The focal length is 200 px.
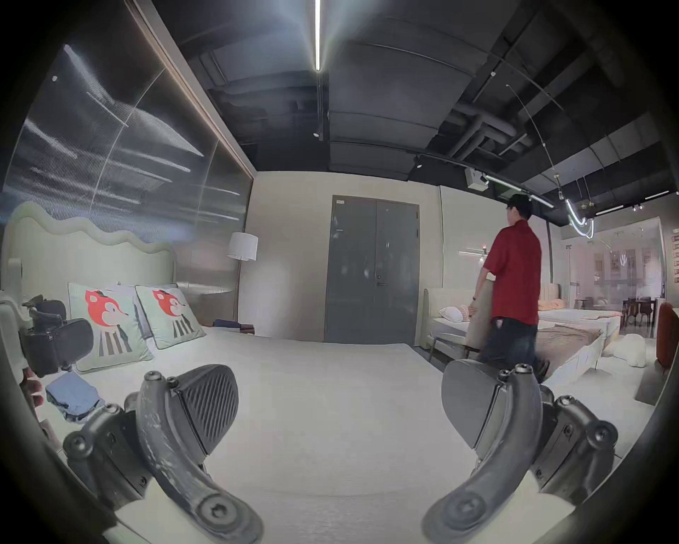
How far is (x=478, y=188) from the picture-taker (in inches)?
122.29

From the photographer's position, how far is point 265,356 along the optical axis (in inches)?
38.37

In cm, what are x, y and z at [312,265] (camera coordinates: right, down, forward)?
(-40.3, -10.0, 295.8)

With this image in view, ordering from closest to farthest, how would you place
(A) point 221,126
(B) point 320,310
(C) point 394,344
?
(C) point 394,344
(A) point 221,126
(B) point 320,310

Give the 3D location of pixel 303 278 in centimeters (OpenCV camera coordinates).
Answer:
(-53.2, 8.3, 293.9)

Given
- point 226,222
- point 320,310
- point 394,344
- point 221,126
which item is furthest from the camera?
point 320,310

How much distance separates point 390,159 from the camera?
261.9cm

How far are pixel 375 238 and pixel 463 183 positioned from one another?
220.2cm

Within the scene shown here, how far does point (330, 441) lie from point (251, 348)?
32.71 inches

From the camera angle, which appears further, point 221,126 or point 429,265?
point 429,265

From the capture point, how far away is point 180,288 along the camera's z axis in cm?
154.0

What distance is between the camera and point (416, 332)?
2.956m

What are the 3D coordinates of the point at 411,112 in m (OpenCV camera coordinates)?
(0.775, -1.722, 1.636)

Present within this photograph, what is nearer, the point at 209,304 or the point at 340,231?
the point at 209,304

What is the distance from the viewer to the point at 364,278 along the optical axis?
9.802 ft

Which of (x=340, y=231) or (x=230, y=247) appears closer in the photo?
(x=230, y=247)

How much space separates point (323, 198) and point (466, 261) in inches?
103.46

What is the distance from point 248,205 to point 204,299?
1.758 metres

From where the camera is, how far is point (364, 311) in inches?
116.44

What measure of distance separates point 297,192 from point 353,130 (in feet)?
4.491

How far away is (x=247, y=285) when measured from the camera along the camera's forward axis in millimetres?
2889

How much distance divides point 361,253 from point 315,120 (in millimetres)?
2358

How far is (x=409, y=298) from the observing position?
9.808ft
